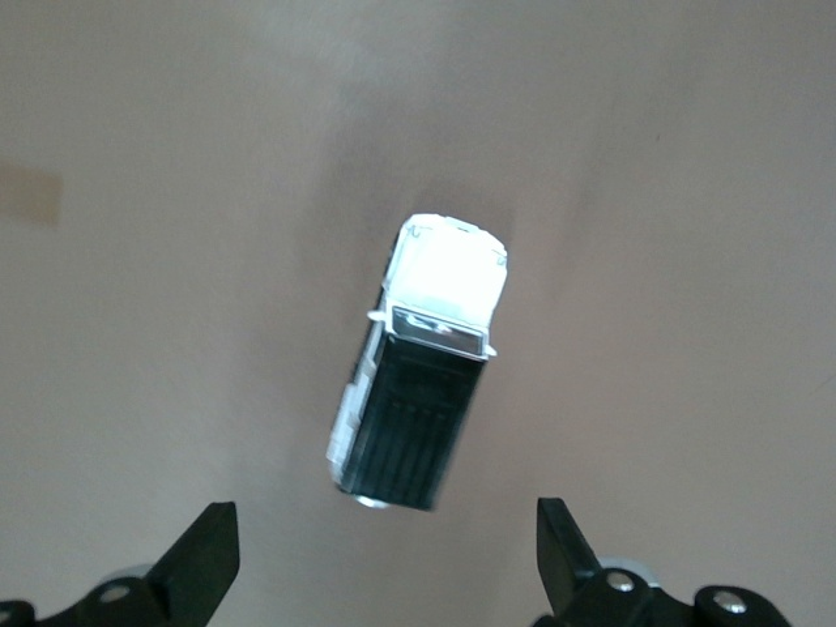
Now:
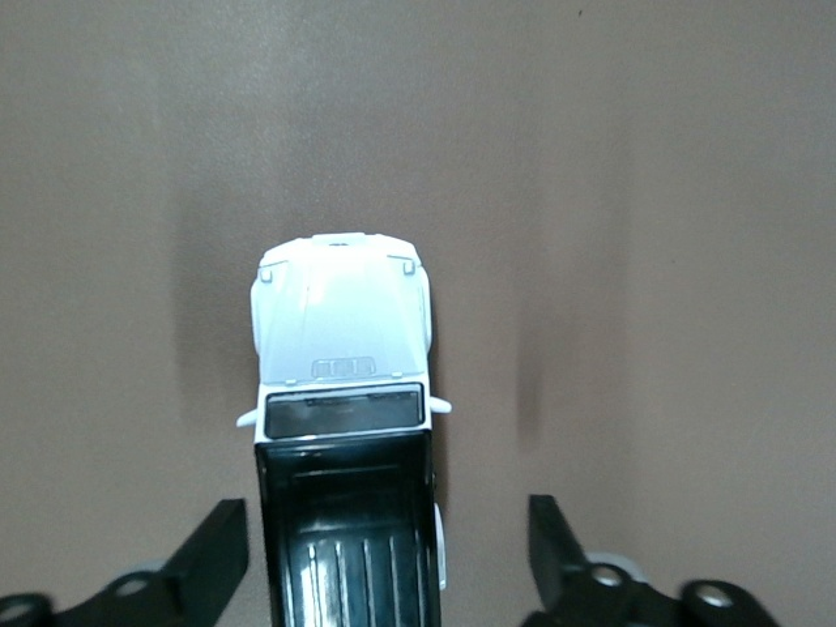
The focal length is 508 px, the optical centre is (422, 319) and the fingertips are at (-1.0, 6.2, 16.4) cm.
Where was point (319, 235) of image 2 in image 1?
[450, 217]
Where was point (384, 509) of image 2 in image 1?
[446, 396]
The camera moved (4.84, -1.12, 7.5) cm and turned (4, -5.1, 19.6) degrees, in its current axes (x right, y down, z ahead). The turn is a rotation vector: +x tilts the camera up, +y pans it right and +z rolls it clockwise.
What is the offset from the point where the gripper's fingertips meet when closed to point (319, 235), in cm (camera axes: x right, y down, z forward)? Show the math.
In image 1: (450, 217)
Lens distortion: small
With the camera's turn undone = (450, 217) rotated by (-4, 5.1, -19.6) degrees = (464, 241)
Disparity in x = 464 - 319 = 145 px
Pixels from centre = 464 - 422 = 42 px
Depth = (focal length * move right - pixels from centre * move ahead) / disparity = (508 * 4.84 - 42 * 7.5) / 145 = (2458.72 - 315) / 145 = 2143.72 / 145 = 14.8 cm
Right of the camera = (x - centre x) * depth / focal length = (319 - 422) * 14.8 / 508 = -3.0 cm
Down from the camera = (y - centre y) * depth / focal length = (235 - 319) * 14.8 / 508 = -2.4 cm
From the fingertips = (right, down, depth) - fingertips = (-3.0, -2.4, 14.8) - (-1.0, 6.2, 16.4) = (-2.0, -8.6, -1.6) cm
Between the fingers? no
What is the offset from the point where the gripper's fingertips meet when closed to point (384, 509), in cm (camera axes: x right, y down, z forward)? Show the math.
In image 1: (446, 396)
Lens distortion: small
With the camera's turn undone = (446, 396) rotated by (-4, 5.1, -19.6) degrees = (523, 412)
Disparity in x = 523 - 384 = 139 px
Pixels from centre = 523 - 422 = 101 px
Depth = (focal length * move right - pixels from centre * move ahead) / disparity = (508 * 4.84 - 101 * 7.5) / 139 = (2458.72 - 757.5) / 139 = 1701.22 / 139 = 12.2 cm
Right of the camera = (x - centre x) * depth / focal length = (384 - 422) * 12.2 / 508 = -0.9 cm
Down from the camera = (y - centre y) * depth / focal length = (509 - 319) * 12.2 / 508 = 4.6 cm
From the fingertips = (right, down, depth) - fingertips = (-0.9, 4.6, 12.2) - (-1.0, 6.2, 16.4) = (0.1, -1.6, -4.2) cm
Between the fingers? no
